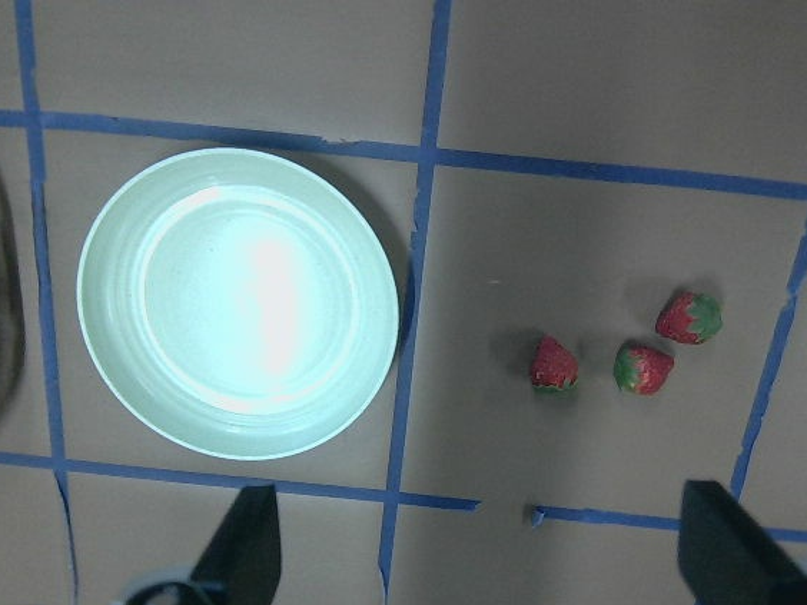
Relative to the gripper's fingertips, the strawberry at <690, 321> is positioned 139 millimetres right, 0 millimetres up and 248 millimetres forward.
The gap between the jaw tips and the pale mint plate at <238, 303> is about 304 millimetres.
